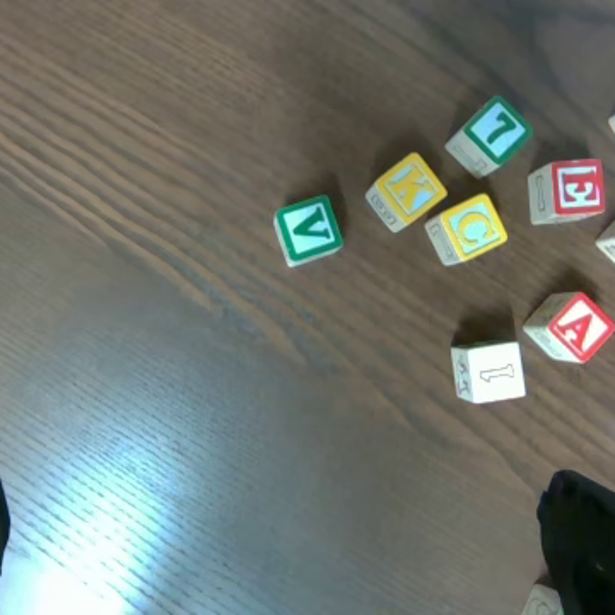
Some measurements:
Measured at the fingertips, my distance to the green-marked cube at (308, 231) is 222 millimeters.
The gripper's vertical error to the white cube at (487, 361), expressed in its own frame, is 87 millimeters down.
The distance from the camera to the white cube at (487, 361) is 303 millimeters.
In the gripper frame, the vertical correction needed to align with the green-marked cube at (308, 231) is 23 millimeters down.
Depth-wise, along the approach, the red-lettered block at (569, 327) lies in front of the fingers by 199 millimeters.
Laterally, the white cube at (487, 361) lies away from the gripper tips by 120 millimeters right.
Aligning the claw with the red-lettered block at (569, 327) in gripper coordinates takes 166 millimeters right and 71 millimeters down.
